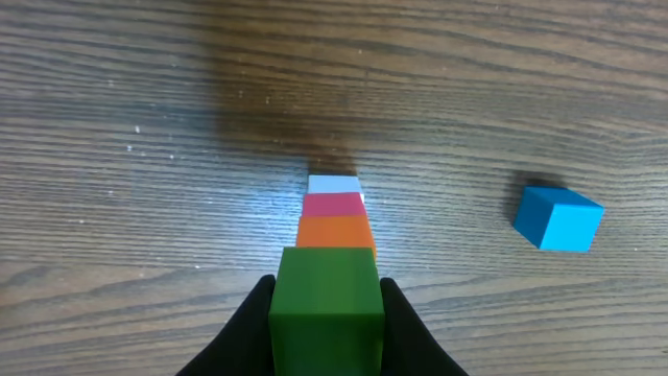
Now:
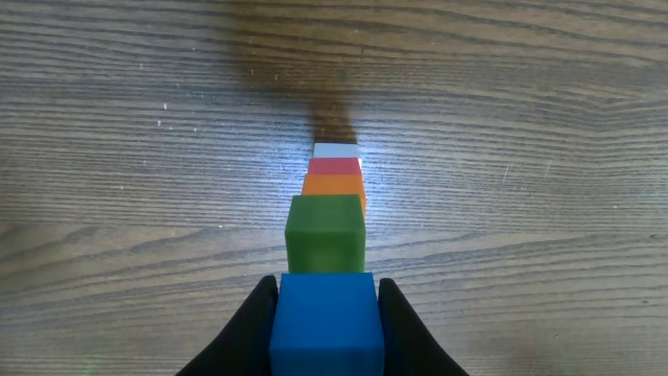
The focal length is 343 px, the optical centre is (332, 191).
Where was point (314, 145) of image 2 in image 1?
[309, 177]
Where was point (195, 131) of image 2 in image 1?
[172, 158]
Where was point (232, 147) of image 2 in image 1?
[214, 178]
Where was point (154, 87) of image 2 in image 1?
[125, 107]
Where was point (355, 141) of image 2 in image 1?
[355, 173]
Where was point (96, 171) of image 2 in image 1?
[52, 202]
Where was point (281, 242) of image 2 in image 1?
hidden
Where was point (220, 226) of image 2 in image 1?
[197, 266]
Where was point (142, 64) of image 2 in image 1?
[112, 80]
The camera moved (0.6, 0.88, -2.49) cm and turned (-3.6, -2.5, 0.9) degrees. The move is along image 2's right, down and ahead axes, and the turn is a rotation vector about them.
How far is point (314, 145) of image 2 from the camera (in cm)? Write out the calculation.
In image 1: (309, 177)
Lens distortion: small
Without the rotation = (309, 177) rotated by (3.6, 2.5, -0.9) degrees = (324, 156)
Parallax in y = 156 - 145 = 11 px
Pixels from centre = 156 - 191 = -35 px
Depth = (focal length * move down - pixels from centre * move ahead) / parallax = (343 * 0.88 - (-35) * (-2.49)) / 11 = (301.84 - 87.15) / 11 = 214.69 / 11 = 19.5 cm
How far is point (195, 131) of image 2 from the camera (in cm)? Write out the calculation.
In image 1: (172, 158)
Lens distortion: small
Without the rotation = (172, 158) rotated by (3.6, 2.5, -0.9) degrees = (188, 139)
Parallax in y = 139 - 131 = 8 px, too small to triangulate
Estimated depth ~ 19.9 cm
